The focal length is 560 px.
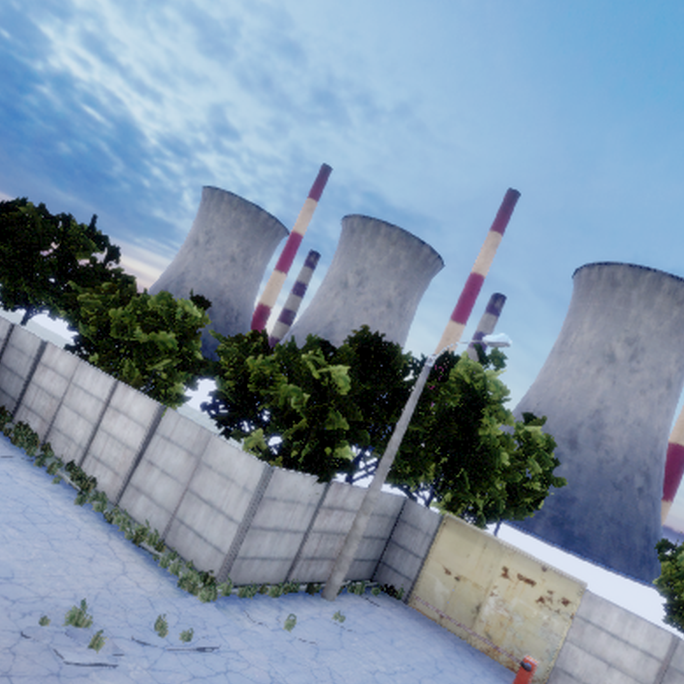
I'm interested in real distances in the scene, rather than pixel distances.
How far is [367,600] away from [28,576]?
1143 centimetres

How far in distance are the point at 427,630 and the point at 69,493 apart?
1302 centimetres

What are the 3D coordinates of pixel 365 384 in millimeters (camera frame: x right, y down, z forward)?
(977, 1822, 21489)

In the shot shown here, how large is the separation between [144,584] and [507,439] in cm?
1828

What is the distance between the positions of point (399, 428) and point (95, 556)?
9681mm

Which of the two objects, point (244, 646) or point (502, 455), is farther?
point (502, 455)

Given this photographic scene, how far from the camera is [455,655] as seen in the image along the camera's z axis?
57.3 ft

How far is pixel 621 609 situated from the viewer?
1686 centimetres

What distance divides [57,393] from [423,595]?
54.3 feet

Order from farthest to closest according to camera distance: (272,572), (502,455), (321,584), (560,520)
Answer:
1. (560,520)
2. (502,455)
3. (321,584)
4. (272,572)

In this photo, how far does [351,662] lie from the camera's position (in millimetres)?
14067

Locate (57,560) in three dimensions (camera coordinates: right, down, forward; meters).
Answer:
(-6.84, 5.39, 13.59)

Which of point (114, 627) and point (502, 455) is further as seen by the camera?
point (502, 455)

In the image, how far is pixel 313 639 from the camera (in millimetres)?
14391

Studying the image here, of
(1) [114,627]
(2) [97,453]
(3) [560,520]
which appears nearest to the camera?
(1) [114,627]

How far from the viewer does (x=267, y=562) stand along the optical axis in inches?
665

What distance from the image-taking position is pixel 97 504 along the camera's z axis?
704 inches

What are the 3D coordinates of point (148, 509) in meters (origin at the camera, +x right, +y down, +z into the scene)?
(-6.23, 5.58, 18.21)

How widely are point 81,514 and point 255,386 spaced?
692 centimetres

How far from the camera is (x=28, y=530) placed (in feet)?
48.1

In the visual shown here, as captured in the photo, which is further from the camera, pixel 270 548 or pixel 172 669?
pixel 270 548

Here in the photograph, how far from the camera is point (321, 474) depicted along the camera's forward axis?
17919 millimetres

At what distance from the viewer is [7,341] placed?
86.6 ft
